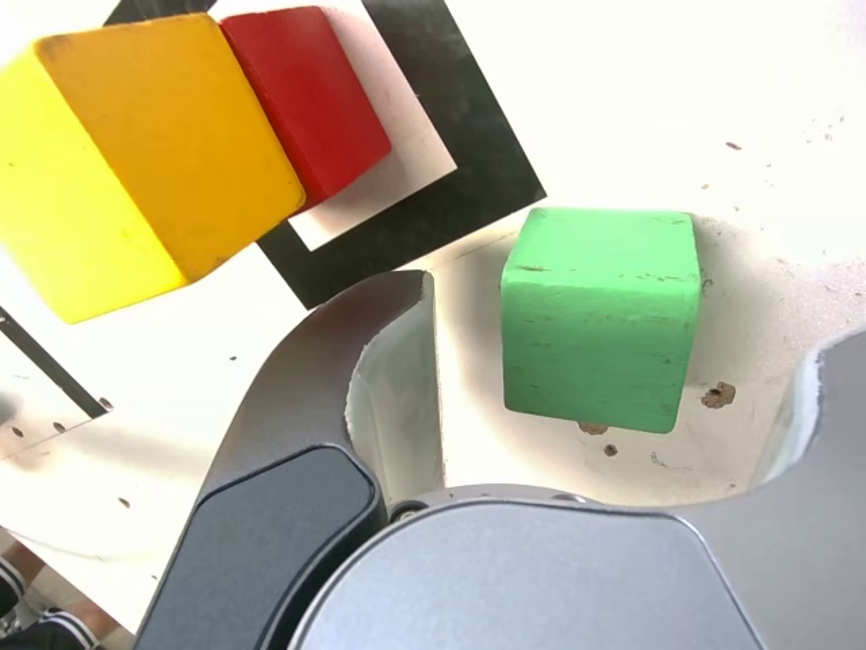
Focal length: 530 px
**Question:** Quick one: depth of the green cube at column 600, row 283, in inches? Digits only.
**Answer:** 4.3

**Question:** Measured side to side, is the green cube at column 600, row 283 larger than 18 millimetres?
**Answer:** yes

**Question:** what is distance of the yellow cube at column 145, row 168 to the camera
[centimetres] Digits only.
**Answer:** 8.4

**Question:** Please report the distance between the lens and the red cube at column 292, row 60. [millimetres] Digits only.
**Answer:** 118

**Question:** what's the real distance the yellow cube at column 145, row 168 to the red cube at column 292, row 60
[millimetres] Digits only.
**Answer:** 51

